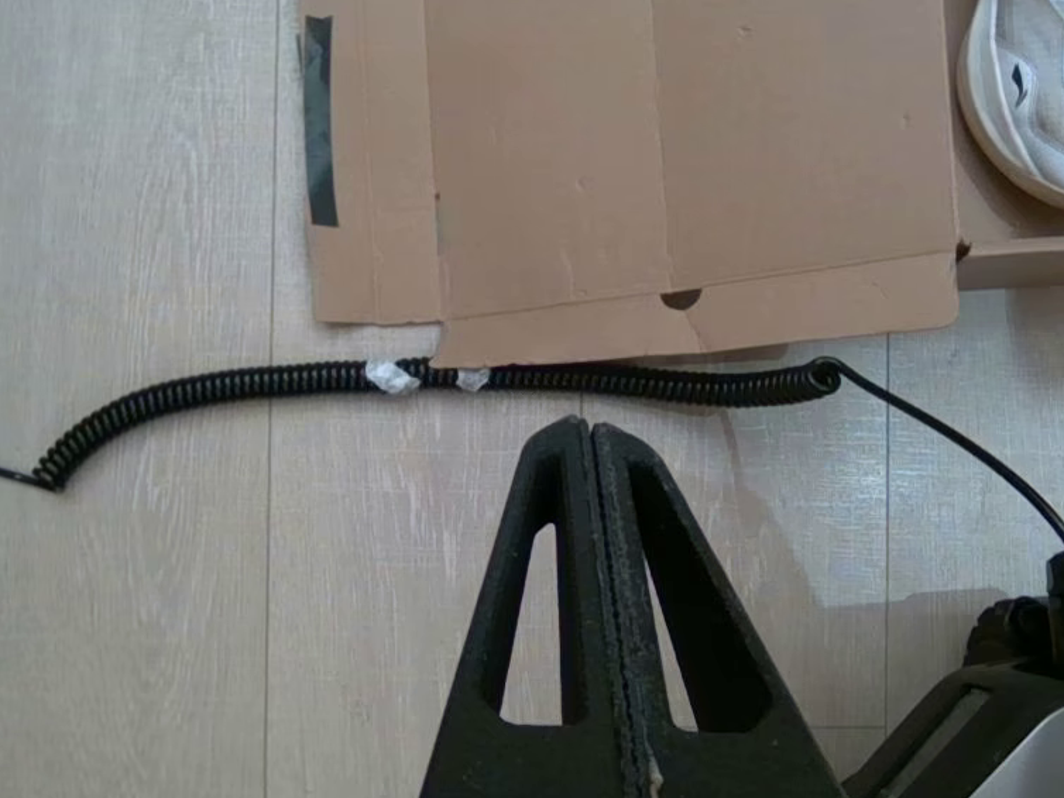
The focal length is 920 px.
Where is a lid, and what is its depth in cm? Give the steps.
Pixel: (678, 143)
Edge pixels: (305, 169), (956, 169)
Span in the image = 956 - 305 = 651 px
Actual span ≈ 39.6 cm
Depth = focal length · actual span / span in the image = 920 · 39.6 / 651 = 56.0 cm
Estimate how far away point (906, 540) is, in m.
0.61
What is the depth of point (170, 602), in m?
0.61
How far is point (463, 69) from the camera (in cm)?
59.8
